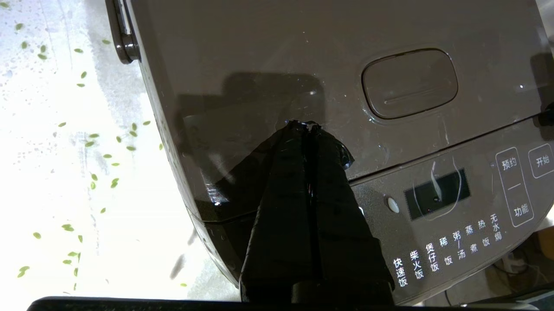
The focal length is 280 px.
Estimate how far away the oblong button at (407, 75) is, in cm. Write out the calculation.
Physical size: about 3.1 cm
Opposite edges: (401, 52), (418, 112)
Size in the image = sqrt((418 - 401)^2 + (112 - 52)^2) = 62 px
Depth = focal length * physical size / size in the image = 280 * 3.1 / 62 = 14.0 cm
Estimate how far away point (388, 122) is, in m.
0.136
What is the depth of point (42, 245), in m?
0.266
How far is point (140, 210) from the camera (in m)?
0.287
